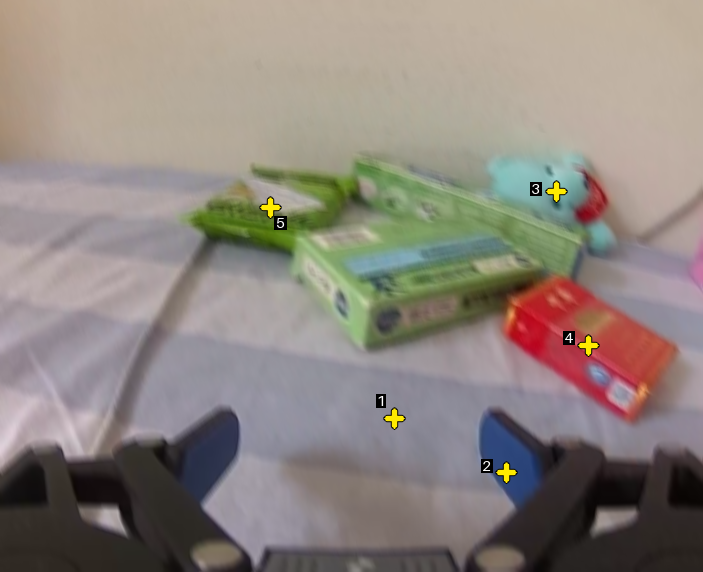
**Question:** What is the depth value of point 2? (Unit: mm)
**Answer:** 116 millimetres

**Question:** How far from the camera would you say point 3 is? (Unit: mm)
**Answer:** 342 millimetres

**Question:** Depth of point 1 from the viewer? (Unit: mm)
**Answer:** 192 millimetres

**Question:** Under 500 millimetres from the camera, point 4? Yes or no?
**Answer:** Yes

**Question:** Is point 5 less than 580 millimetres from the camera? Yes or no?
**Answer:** Yes

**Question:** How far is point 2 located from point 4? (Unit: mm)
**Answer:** 121 millimetres

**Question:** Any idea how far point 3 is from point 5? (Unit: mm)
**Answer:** 214 millimetres

